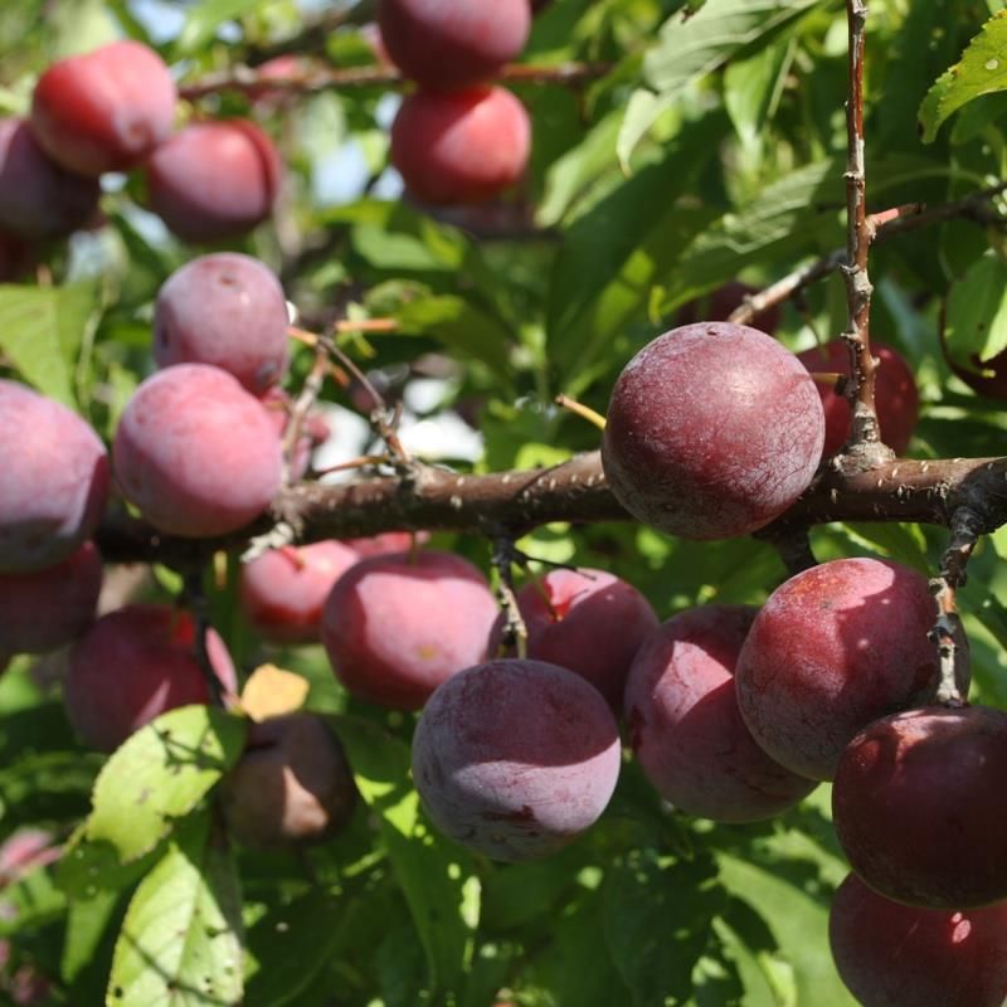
**Question:** Please work out how wide the plum at (713, 431) is. A rough figure will do.
**Answer:** 4 centimeters

**Question:** How long is the thin twig at (948, 611) from one end to the other? A rough figure will do.
**Answer:** 3 centimeters

**Question:** What's the length of the vector from the yellowing leaf at (273, 692) to the green leaf at (416, 852)? A rough figure will do.
**Answer:** 7 centimeters

**Question:** I need to know which is nearer the camera, the yellowing leaf at (273, 692) or the thin twig at (948, 611).
**Answer:** The thin twig

